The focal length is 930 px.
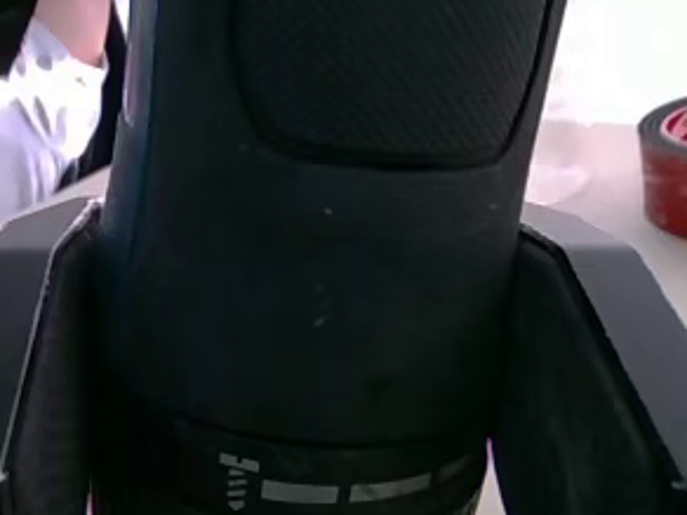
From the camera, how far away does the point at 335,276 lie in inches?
2.86

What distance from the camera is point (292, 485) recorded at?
0.258 ft

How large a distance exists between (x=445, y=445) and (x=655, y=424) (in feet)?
0.071

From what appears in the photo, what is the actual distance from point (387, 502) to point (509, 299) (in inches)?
0.80

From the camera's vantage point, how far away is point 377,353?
76 millimetres

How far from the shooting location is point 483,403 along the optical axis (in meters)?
0.084

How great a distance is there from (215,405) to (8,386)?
1.9cm

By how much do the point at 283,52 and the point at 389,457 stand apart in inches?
1.38

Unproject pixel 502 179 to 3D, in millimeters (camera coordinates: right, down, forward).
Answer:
(12, -6, 76)

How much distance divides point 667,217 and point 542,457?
0.431 metres

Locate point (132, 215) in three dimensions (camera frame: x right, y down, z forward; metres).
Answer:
(-0.018, -0.004, 0.076)

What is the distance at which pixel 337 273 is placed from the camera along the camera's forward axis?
0.073 meters

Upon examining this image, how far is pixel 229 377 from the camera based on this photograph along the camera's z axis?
7.5 cm

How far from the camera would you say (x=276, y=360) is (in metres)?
0.075

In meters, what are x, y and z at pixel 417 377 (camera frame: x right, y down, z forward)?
(0.006, 0.010, 0.078)

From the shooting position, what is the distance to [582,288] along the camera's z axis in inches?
3.04

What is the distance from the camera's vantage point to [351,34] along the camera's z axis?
66 millimetres
